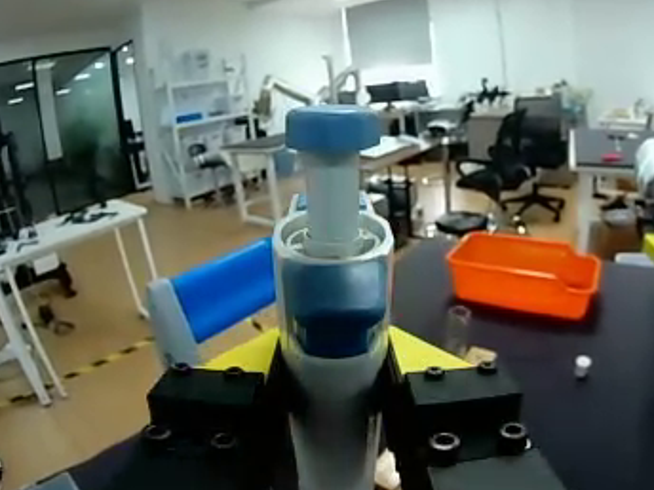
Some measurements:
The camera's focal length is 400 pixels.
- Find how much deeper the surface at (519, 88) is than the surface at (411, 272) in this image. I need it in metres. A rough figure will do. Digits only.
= 3.6
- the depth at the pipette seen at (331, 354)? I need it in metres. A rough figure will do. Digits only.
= 0.1
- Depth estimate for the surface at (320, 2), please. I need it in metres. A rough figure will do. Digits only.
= 5.3
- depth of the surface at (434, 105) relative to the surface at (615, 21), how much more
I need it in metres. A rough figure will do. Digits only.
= 1.8
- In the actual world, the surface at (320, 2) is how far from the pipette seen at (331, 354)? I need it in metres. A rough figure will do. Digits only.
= 6.4
